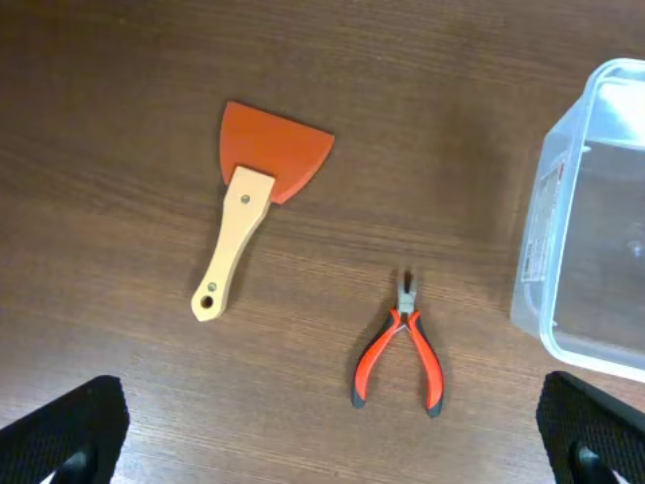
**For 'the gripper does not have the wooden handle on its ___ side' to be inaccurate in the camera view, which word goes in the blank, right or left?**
left

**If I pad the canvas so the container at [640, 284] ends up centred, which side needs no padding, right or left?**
left

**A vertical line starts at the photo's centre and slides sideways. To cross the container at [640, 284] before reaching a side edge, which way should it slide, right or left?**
right

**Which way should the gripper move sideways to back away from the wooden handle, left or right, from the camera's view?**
right

